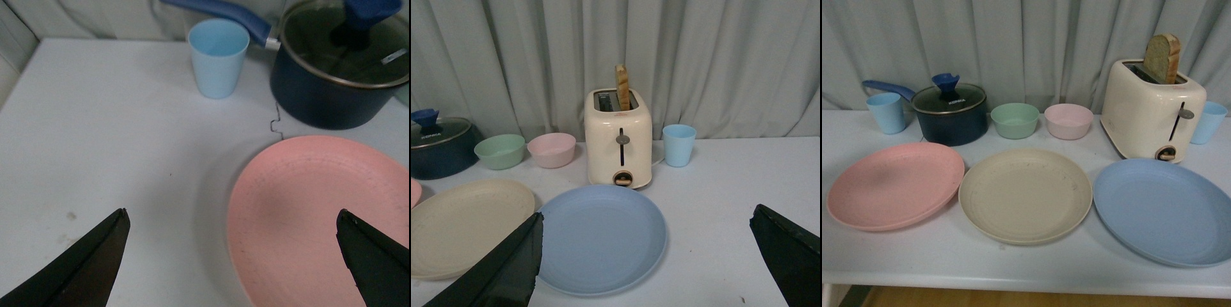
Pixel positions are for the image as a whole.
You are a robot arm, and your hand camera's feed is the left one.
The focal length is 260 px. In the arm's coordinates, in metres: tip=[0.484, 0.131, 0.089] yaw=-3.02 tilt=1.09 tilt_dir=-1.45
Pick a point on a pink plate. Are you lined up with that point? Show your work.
Pink plate: pixel (319, 217)
Spot straight below the gripper: (209, 276)
Gap right in the image: about 0.123 m
Gap up in the image: about 0.060 m
Image right, in the arm's axes = (cos(yaw), sin(yaw)) = (cos(-3.02), sin(-3.02)) = (-0.993, -0.121)
Image up, in the arm's axes = (-sin(yaw), cos(yaw)) = (0.121, -0.993)
Move = gap right * image right + gap up * image up = 0.123 * (-0.993, -0.121) + 0.060 * (0.121, -0.993) = (-0.115, -0.074) m
Target = tip + move = (0.484, 0.131) + (-0.115, -0.074) = (0.369, 0.057) m
Length of the move = sqrt((-0.115)^2 + (-0.074)^2) = 0.137 m
Lined up (within 0.02 m)? 0.137 >= 0.02, so no
